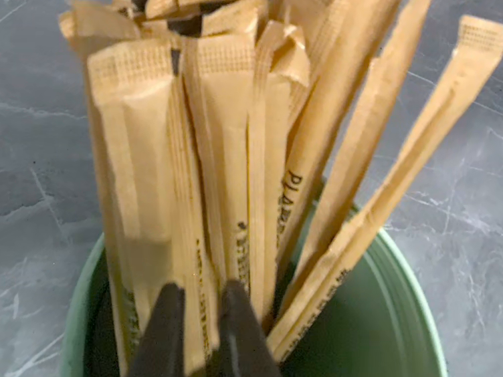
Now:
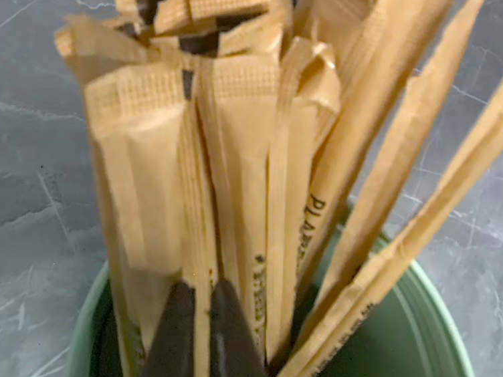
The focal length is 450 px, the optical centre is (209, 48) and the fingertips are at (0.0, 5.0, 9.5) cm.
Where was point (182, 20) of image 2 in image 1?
[170, 6]
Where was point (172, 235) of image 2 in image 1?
[163, 200]
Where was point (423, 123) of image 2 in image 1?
[385, 101]
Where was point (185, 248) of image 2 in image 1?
[175, 218]
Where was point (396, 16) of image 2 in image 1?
[358, 3]
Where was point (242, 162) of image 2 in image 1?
[224, 132]
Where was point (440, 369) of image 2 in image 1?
[410, 338]
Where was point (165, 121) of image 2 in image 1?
[156, 90]
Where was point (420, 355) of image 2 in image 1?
[392, 323]
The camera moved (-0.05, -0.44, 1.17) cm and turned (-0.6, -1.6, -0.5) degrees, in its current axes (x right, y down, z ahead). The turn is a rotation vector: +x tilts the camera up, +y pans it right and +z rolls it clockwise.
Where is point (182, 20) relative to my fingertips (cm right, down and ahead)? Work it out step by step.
Match in image 1: (170, 6)
Lens distortion: small
Corrected for the turn = (170, 6) rotated by (0.6, 1.6, 0.5) degrees = (183, 1)
Shift in y = 1 − 20 = -19 px
Pixels from centre = 1 − 48 = -47 px
Depth = (focal length × move down − pixels from centre × move ahead) / shift = (450 × (-0.44) − (-47) × 1.17) / (-19) = (-198 − (-54.99)) / (-19) = -143.01 / (-19) = 7.5 cm
Right of the camera = (x − centre x) × depth / focal length = (182 − 209) × 7.5 / 450 = -0.5 cm
Down from the camera = (y − centre y) × depth / focal length = (20 − 48) × 7.5 / 450 = -0.5 cm
From the fingertips = (right, down, depth) − fingertips = (-0.5, -0.5, 7.5) − (0.0, 5.0, 9.5) = (-0.5, -5.5, -2.0) cm
Between the fingers? no
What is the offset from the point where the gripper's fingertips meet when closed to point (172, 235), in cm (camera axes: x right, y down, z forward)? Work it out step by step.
Match in image 1: (163, 200)
Lens distortion: small
Corrected for the turn = (163, 200) rotated by (0.6, 1.6, 0.5) degrees = (175, 194)
Shift in y = 194 − 235 = -41 px
Pixels from centre = 194 − 48 = 146 px
Depth = (focal length × move down − pixels from centre × move ahead) / shift = (450 × (-0.44) − 146 × 1.17) / (-41) = (-198 − 170.82) / (-41) = -368.82 / (-41) = 9.0 cm
Right of the camera ≈ -0.7 cm
Down from the camera ≈ 3.5 cm
From the fingertips = (right, down, depth) − fingertips = (-0.7, 3.5, 9.0) − (0.0, 5.0, 9.5) = (-0.7, -1.5, -0.5) cm
Between the fingers? maybe
